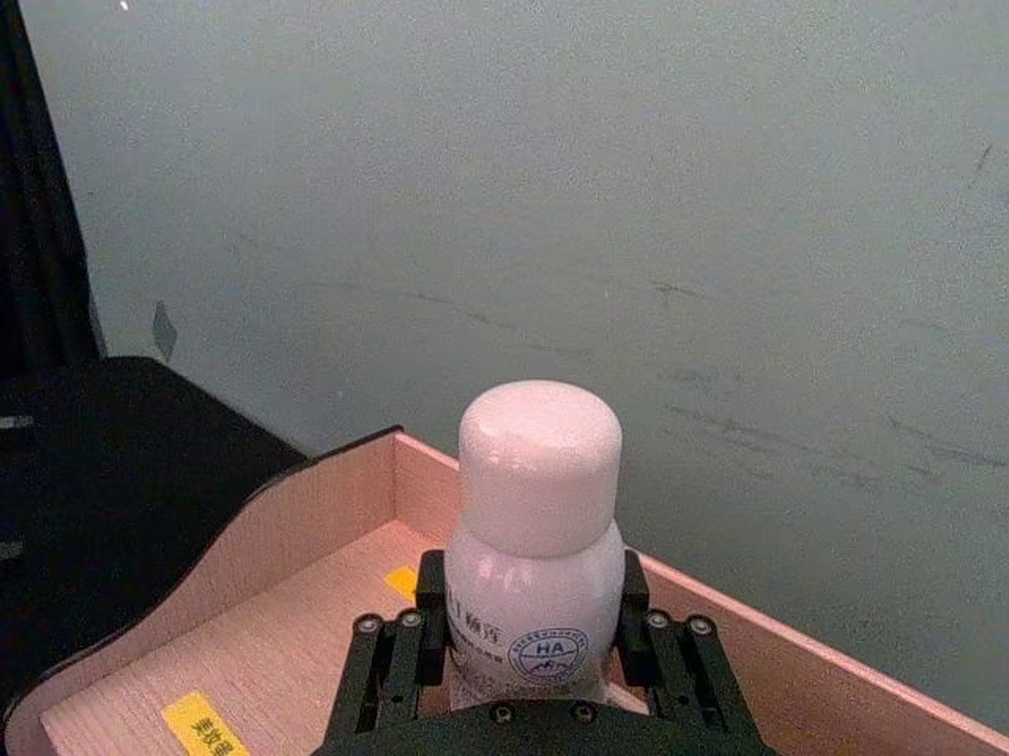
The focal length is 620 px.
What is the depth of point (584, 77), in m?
0.295
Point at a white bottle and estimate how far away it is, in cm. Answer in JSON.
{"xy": [533, 552], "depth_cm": 12.5}
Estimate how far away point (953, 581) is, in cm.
25.4
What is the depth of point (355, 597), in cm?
29.1
